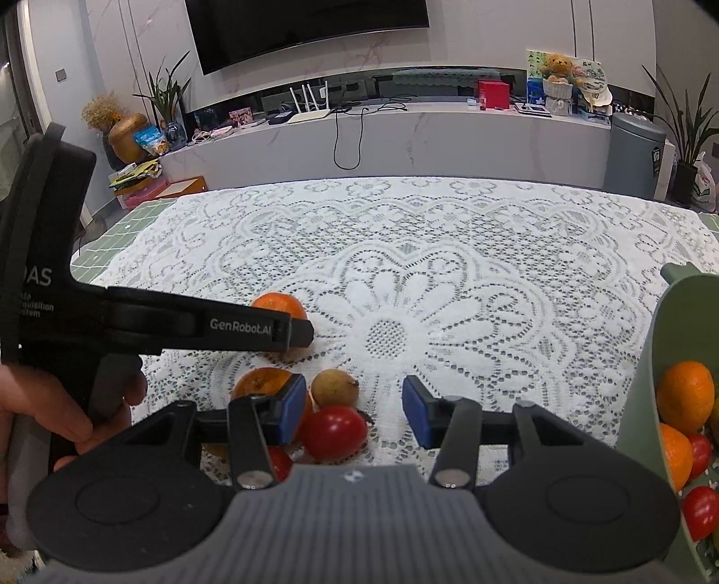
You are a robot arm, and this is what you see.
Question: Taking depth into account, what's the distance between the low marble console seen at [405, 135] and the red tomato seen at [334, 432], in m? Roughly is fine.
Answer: About 1.43 m apart.

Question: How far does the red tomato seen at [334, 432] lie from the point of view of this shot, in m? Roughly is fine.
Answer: 0.16 m from the camera.

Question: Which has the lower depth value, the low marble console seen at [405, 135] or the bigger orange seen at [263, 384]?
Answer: The bigger orange is nearer.

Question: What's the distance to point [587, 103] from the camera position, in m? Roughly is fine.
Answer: 1.07 m from the camera.

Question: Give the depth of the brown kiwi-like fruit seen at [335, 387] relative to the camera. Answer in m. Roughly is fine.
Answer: It's about 0.19 m away.

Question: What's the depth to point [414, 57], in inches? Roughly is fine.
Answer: About 50 in.

